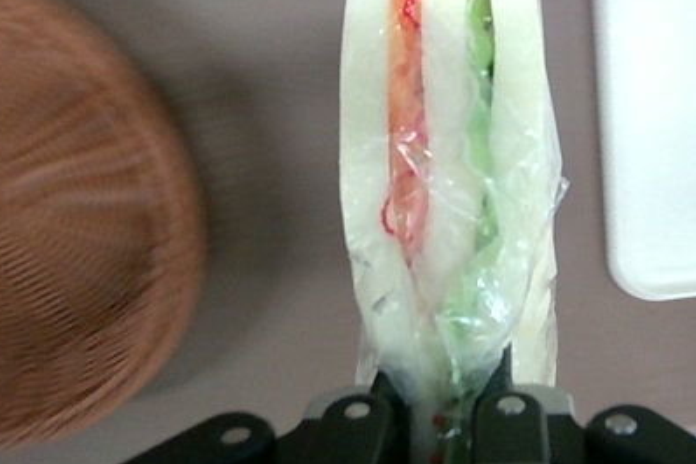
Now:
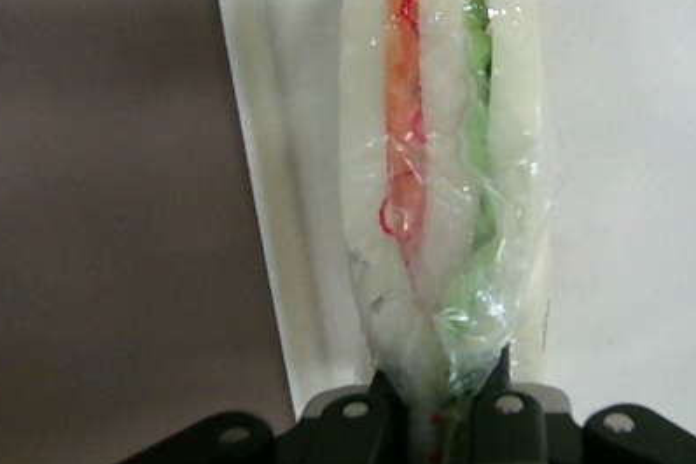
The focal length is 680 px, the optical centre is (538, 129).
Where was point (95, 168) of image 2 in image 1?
hidden
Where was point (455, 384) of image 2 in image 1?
moved
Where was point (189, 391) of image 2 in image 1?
hidden
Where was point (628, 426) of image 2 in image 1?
on the gripper
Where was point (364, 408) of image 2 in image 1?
on the gripper
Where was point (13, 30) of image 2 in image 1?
out of view
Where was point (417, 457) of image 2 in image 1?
on the gripper
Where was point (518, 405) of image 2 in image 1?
on the gripper
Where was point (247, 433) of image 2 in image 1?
on the gripper
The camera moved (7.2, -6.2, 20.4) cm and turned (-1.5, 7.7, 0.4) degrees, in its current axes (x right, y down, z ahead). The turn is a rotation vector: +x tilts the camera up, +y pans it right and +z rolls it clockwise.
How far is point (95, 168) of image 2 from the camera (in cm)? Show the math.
Same point in image 1: hidden, so can't triangulate
Depth by eye: about 21.2 cm
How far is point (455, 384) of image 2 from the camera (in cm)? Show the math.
Same point in image 1: it moved, so can't triangulate
Depth by eye: about 11.9 cm
